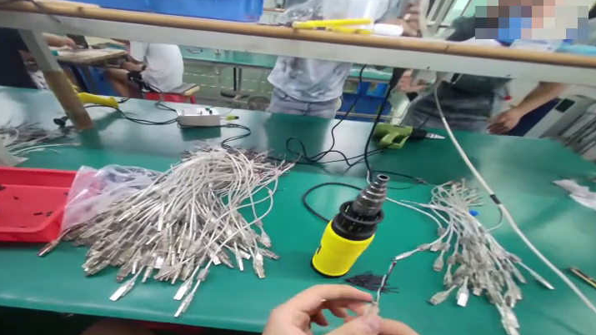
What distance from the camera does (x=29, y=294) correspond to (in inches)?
14.90

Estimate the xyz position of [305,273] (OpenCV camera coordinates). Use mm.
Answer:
(15, 268, 463)

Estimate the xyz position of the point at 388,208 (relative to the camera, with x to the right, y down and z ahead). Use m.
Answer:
(0.252, 0.154, 0.737)

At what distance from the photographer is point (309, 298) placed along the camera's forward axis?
0.205 meters

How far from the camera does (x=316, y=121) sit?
1274 millimetres

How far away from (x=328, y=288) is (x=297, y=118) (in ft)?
3.697

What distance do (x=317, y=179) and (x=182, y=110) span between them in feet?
2.105

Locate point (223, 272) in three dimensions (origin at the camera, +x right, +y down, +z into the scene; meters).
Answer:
(-0.141, 0.261, 0.446)

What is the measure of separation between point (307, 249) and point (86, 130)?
38.24 inches

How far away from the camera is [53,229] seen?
17.86 inches

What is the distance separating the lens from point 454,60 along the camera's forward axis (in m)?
0.504

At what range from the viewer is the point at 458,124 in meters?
1.468

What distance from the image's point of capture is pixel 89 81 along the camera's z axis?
7.691ft

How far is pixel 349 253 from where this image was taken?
408 millimetres

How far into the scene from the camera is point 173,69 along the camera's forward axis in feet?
6.547
